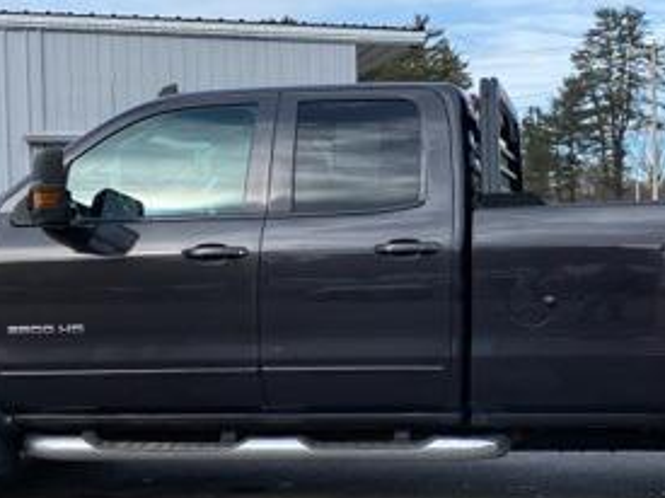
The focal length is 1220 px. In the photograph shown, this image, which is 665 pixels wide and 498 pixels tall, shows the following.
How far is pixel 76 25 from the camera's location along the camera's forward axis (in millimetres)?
18044

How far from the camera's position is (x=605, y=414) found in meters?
4.97

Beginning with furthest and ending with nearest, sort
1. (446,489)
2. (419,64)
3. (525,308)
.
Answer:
(419,64) > (446,489) > (525,308)

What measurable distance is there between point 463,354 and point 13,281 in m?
1.93

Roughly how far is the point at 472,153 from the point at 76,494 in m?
2.73

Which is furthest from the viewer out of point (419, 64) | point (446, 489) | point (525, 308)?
point (419, 64)

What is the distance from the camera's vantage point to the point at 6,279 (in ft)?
17.5

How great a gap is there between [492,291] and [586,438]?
81 cm

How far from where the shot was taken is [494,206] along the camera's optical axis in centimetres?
507

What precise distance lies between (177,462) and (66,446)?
1684 mm

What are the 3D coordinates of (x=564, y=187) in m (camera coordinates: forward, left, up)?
(61.51, -11.79, 3.14)

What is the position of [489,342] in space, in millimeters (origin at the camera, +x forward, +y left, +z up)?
(4970, -647, -382)

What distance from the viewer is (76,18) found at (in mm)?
18004

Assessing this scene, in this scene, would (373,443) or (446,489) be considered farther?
(446,489)

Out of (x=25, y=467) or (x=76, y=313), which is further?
(x=25, y=467)

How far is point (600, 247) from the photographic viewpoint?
4849mm

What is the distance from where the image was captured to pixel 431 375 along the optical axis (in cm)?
503

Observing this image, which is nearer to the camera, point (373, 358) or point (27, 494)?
point (373, 358)

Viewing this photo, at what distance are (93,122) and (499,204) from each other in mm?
13926

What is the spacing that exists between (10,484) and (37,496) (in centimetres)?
37

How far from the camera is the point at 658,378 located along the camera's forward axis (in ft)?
15.9

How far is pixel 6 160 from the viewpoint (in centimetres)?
1817

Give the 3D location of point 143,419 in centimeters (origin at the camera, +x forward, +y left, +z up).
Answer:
(534, 82, -74)
